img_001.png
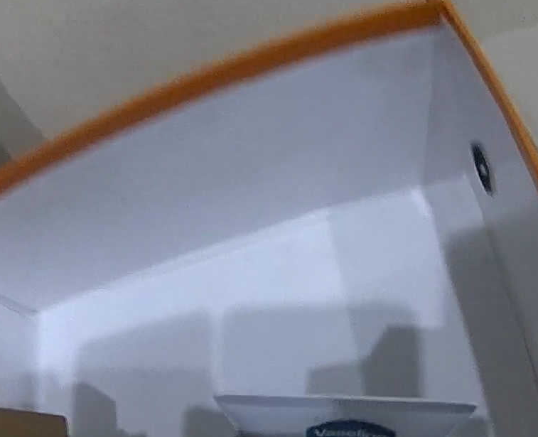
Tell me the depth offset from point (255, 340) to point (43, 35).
2.0 inches

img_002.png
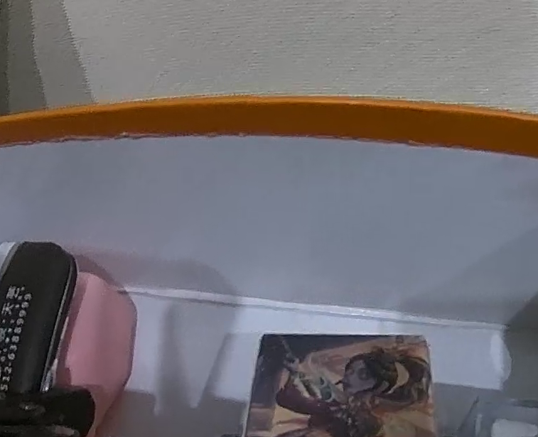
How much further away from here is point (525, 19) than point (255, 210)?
2.6 inches

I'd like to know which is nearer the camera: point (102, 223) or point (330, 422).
Point (330, 422)

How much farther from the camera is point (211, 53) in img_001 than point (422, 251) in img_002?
5.2 inches

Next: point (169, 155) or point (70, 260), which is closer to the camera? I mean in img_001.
Point (169, 155)

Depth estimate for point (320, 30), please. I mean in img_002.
11.1 inches

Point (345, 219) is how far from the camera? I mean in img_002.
7.0 inches

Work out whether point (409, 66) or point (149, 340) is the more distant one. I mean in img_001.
Point (149, 340)

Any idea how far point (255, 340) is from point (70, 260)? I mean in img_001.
4.7 inches

